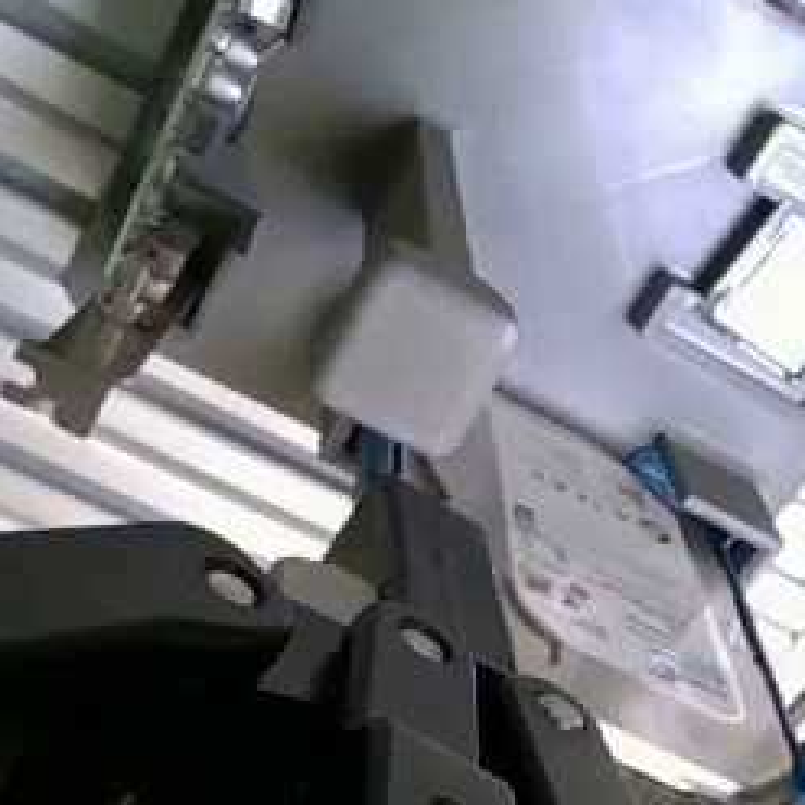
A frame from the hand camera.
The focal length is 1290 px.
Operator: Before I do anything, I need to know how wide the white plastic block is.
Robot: Approx. 2.9 cm
